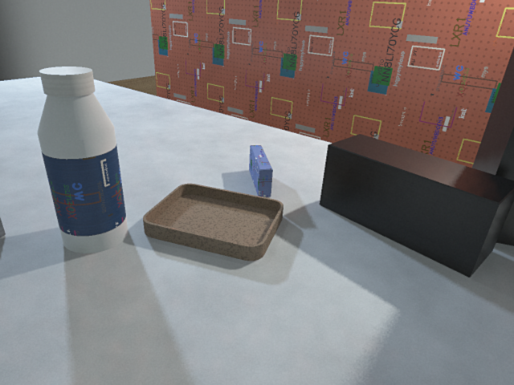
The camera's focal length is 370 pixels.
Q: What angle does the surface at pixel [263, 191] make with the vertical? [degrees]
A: 0°
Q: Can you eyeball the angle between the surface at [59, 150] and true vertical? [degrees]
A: 0°
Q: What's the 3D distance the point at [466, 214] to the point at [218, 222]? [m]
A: 0.185 m
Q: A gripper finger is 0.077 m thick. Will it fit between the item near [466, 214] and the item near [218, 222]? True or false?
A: false
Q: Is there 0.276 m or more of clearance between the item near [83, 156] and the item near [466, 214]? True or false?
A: false
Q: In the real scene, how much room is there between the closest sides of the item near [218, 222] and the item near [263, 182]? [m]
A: 0.020 m
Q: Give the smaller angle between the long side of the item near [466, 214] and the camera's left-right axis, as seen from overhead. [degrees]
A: 47°
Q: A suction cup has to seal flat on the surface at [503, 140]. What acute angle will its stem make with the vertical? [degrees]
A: 90°
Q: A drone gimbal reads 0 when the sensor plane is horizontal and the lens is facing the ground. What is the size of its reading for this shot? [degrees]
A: 63°
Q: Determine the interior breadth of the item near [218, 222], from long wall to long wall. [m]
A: 0.072 m
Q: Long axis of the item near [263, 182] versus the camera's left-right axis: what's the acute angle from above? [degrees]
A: 81°
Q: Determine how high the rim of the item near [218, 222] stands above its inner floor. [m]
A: 0.011 m
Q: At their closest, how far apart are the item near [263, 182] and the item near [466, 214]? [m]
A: 0.047 m
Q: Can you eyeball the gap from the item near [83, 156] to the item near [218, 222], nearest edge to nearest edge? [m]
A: 0.012 m
